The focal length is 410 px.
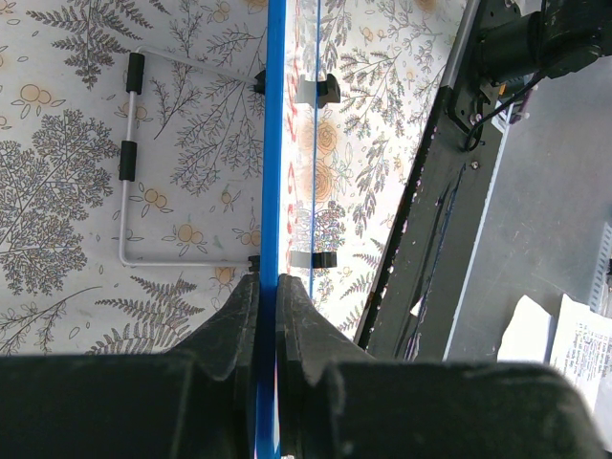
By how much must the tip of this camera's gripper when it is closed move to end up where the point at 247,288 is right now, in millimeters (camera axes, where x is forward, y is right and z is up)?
(-25, -6, 3)

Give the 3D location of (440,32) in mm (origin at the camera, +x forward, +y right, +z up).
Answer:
(474, 151, 222)

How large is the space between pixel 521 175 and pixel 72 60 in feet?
1.793

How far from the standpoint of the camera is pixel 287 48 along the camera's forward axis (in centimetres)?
14.0

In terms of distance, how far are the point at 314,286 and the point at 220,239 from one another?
10.2cm

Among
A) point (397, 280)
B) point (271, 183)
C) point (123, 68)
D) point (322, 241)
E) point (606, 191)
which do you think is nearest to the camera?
point (271, 183)

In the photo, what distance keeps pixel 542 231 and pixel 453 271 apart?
0.691 ft

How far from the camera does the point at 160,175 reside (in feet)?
0.947

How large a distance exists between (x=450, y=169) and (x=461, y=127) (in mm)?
53

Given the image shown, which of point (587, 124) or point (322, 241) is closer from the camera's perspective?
point (322, 241)

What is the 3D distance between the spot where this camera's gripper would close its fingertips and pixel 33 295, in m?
0.185

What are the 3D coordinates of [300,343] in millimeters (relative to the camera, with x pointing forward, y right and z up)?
(84, -1, -23)

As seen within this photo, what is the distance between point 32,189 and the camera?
0.242 m

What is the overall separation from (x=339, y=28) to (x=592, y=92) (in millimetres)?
539

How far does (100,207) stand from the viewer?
0.266 m

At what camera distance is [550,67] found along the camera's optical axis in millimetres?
438

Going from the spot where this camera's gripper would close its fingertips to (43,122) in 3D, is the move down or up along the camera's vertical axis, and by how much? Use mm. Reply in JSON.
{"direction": "up", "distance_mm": 87}

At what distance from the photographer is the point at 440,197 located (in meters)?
0.473

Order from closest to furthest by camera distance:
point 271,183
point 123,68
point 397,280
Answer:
point 271,183
point 123,68
point 397,280

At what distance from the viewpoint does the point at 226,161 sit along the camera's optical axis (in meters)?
0.319

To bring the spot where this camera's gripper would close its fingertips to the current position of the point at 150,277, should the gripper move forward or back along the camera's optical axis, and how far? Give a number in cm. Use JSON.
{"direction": "forward", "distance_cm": 13.7}

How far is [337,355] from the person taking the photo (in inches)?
3.06

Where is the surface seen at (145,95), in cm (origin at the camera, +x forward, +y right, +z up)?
(28.2, -11.3, 9.5)

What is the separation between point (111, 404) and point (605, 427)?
891mm

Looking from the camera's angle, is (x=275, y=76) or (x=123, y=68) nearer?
(x=275, y=76)

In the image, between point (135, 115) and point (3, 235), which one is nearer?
point (3, 235)

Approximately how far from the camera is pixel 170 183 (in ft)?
0.962
